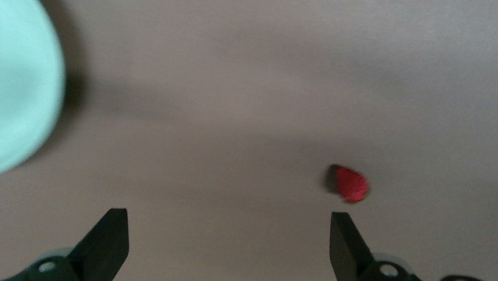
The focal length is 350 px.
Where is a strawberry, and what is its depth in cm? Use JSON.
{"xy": [349, 184], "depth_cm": 33.4}
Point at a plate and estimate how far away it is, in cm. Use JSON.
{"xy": [1, 88], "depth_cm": 27.9}
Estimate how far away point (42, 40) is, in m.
0.27
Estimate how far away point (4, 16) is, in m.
0.27
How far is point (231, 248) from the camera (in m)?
0.36
